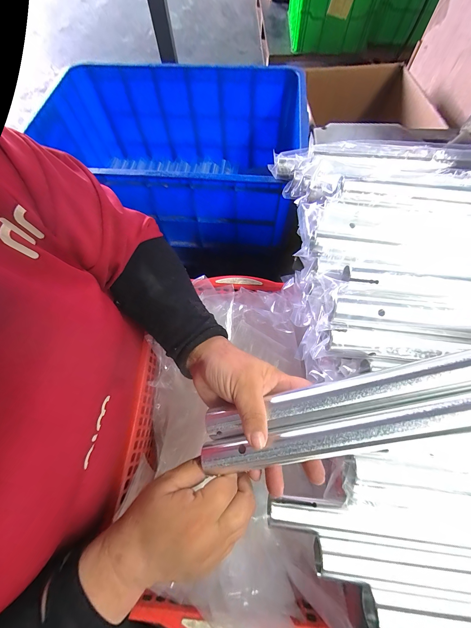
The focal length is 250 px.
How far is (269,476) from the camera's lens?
21.9 centimetres

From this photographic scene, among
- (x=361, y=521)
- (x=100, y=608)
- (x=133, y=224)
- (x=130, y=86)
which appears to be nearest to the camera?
(x=100, y=608)

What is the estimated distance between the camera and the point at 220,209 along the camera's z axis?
547 mm

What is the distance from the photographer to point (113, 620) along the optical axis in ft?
0.641

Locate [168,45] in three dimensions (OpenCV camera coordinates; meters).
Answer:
(-0.319, -1.288, 1.204)

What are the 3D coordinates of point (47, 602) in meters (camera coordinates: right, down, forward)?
(-0.145, 0.223, 0.194)

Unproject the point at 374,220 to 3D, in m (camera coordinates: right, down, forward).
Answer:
(0.166, -0.112, 0.300)

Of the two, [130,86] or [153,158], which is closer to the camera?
[130,86]

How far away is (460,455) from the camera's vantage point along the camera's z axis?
0.221 meters

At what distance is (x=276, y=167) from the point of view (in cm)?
44.1

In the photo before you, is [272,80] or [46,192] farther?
[272,80]

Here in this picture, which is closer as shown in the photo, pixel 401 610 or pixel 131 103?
pixel 401 610

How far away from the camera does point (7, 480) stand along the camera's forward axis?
16.0 cm

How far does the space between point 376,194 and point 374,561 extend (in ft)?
1.213

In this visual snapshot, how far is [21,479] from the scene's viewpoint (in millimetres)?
168

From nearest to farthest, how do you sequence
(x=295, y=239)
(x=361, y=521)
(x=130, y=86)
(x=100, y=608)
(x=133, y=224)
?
(x=100, y=608) < (x=361, y=521) < (x=133, y=224) < (x=295, y=239) < (x=130, y=86)

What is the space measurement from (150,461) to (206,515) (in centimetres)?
18.3

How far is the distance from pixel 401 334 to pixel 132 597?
12.66 inches

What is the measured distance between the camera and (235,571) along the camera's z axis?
0.865 feet

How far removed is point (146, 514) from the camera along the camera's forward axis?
0.206 meters

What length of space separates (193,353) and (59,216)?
17.1 cm

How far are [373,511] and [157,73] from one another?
3.242 feet

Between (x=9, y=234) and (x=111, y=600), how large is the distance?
284 millimetres
